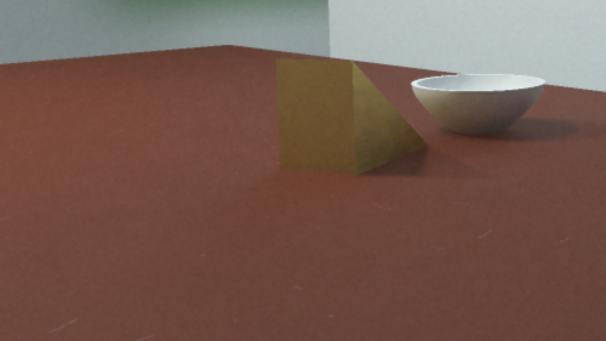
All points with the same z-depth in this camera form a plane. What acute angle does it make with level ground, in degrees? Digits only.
78
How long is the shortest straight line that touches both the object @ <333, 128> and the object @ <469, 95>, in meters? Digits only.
0.033
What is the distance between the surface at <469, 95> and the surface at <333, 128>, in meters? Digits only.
0.124
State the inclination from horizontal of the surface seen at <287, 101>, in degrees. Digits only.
90
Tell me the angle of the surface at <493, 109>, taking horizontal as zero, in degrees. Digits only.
52
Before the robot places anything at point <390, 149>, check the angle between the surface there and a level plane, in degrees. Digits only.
90
